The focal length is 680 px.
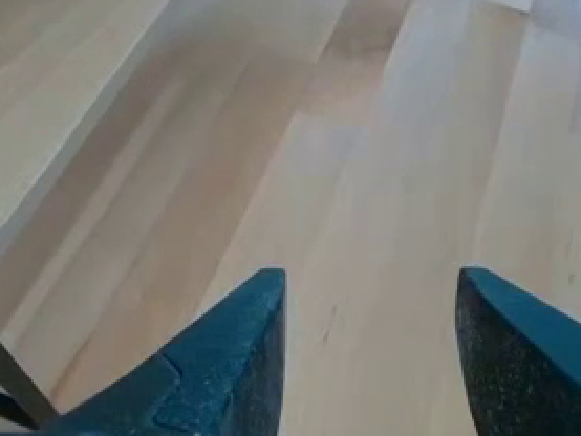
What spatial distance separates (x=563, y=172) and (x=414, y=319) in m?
0.157

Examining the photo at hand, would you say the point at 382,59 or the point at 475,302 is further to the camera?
the point at 382,59

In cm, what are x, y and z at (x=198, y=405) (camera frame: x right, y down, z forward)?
(-0.9, 1.7, 6.5)

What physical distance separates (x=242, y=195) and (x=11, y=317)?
0.153m

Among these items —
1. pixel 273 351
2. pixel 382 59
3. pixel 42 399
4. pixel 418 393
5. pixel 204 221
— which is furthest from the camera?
pixel 382 59

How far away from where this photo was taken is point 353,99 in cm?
48.6

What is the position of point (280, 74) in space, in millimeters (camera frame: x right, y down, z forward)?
(-7, -106, 496)

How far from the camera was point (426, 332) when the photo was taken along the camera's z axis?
396mm

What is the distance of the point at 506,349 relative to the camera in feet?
0.279

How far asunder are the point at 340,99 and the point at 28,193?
27.5 cm

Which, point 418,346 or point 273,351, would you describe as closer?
point 273,351

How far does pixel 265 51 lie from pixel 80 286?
0.221 metres

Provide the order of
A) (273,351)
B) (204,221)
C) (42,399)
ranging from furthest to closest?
(204,221) > (42,399) > (273,351)

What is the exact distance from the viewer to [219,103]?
1.571ft

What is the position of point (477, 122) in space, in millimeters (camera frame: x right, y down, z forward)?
(134, -68, 480)

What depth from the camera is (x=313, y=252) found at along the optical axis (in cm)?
42.0

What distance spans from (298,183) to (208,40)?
0.479 ft

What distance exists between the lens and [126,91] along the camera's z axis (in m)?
0.481

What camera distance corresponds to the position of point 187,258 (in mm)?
414

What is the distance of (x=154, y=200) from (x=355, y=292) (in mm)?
140

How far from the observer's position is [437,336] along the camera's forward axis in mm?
395

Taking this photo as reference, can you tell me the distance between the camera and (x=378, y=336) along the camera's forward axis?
0.394 metres

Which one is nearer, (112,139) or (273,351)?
(273,351)
